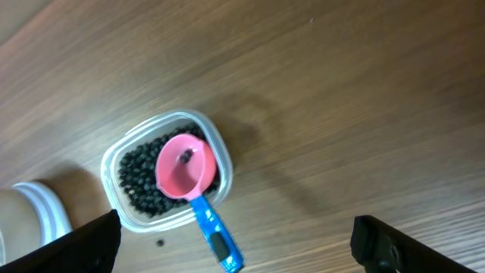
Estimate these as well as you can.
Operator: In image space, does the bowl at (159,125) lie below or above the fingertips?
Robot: above
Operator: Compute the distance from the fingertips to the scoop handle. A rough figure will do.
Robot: 15 centimeters
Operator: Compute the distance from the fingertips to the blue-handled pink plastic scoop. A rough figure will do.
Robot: 22 centimeters
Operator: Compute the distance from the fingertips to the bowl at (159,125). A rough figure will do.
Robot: 21 centimeters
